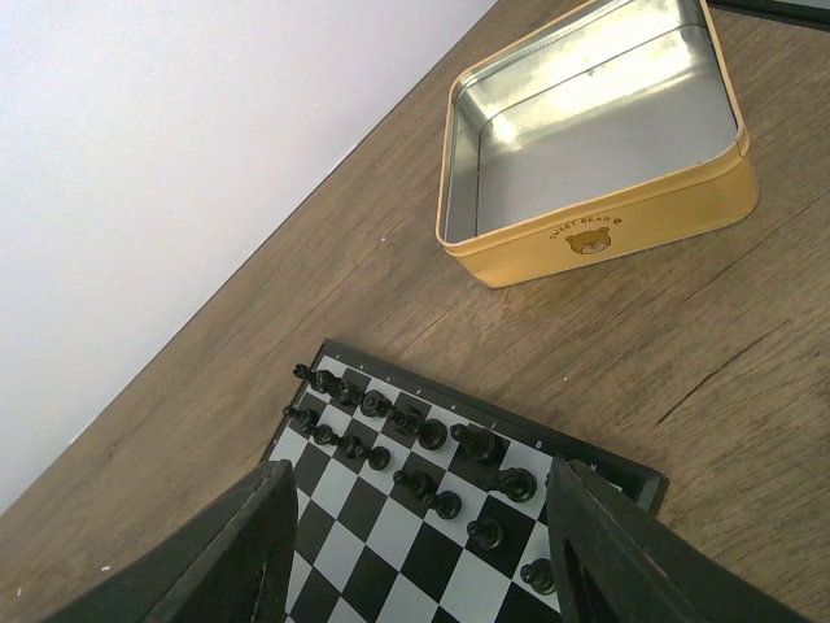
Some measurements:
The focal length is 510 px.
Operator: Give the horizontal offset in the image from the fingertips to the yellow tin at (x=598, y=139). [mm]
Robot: right: 134 mm
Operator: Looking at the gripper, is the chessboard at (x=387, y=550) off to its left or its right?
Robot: left
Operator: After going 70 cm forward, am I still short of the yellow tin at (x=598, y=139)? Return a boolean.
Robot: false
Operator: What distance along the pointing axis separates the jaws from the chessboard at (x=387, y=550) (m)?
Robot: about 0.140 m
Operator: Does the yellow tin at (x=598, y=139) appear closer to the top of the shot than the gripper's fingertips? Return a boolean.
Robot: true
